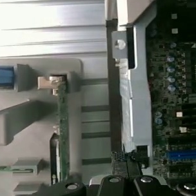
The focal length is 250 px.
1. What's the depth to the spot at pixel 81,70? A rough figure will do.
38 cm
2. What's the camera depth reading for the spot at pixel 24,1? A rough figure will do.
37 cm
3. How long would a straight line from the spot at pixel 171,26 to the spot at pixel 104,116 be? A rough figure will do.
16 cm
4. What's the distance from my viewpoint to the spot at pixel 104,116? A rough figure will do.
38 cm
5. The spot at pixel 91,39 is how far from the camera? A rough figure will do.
37 cm
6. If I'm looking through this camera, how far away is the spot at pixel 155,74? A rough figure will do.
35 cm
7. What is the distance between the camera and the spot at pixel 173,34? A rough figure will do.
35 cm
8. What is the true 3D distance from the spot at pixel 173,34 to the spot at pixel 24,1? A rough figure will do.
22 cm
